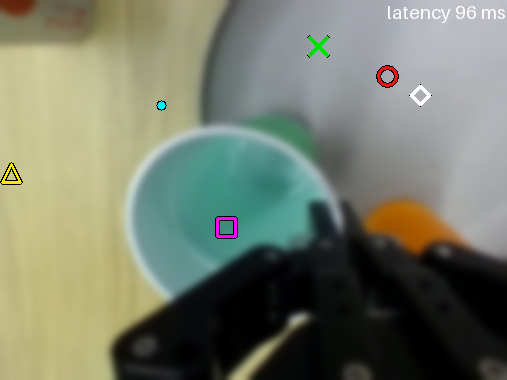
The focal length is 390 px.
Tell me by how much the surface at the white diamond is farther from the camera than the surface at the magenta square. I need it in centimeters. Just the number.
3.5
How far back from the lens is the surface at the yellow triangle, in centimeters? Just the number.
32.3
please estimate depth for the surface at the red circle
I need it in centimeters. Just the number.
25.1
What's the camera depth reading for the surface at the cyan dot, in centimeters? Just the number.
28.6
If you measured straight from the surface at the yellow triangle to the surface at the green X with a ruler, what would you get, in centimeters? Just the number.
26.5
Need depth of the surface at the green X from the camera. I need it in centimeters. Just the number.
25.1
